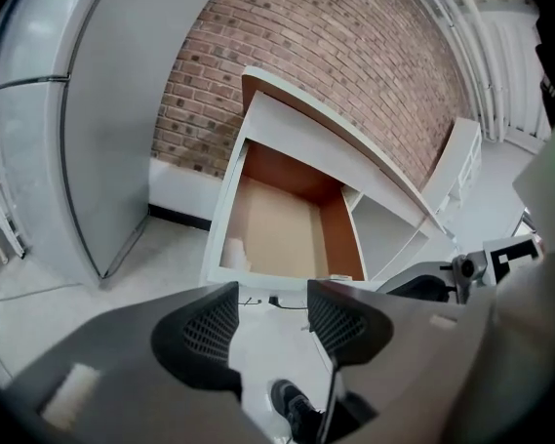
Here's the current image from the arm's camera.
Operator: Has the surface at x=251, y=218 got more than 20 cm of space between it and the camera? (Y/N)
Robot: Y
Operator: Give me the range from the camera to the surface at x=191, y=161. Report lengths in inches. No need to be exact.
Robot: 27
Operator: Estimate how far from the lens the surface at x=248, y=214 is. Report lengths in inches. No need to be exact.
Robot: 13
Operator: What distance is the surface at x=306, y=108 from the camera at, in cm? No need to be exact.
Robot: 18
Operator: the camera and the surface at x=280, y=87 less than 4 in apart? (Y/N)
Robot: N
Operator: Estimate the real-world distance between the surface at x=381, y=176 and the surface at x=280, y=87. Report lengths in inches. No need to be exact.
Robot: 14
